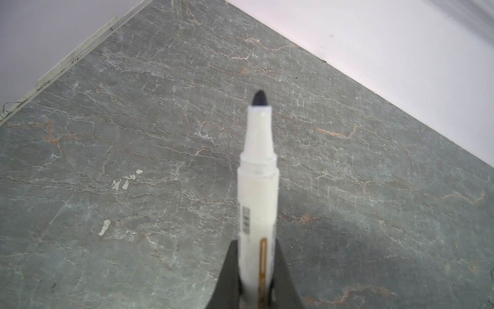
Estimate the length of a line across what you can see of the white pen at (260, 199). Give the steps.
Physical size ≈ 1.3 cm
Opposite edges: (237, 199), (277, 199)
Size in the image = 277 − 237 = 40 px
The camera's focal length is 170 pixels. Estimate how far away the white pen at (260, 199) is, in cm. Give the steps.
Depth = focal length × physical size ÷ size in the image = 170 × 1.3 ÷ 40 = 5.5 cm
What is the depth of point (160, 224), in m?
0.22
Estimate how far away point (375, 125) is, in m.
0.41
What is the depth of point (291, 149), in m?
0.32
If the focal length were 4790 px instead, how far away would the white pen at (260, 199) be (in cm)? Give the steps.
Depth = focal length × physical size ÷ size in the image = 4790 × 1.3 ÷ 40 = 155.7 cm
